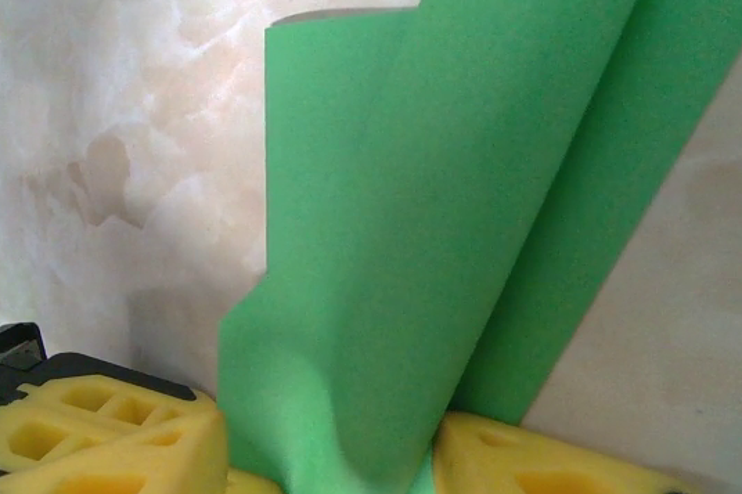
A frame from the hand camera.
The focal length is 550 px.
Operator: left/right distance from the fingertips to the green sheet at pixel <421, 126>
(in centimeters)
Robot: right 1.3
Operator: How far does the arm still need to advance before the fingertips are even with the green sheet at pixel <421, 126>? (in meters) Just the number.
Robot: 0.007
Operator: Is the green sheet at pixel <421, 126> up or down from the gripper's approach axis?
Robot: up
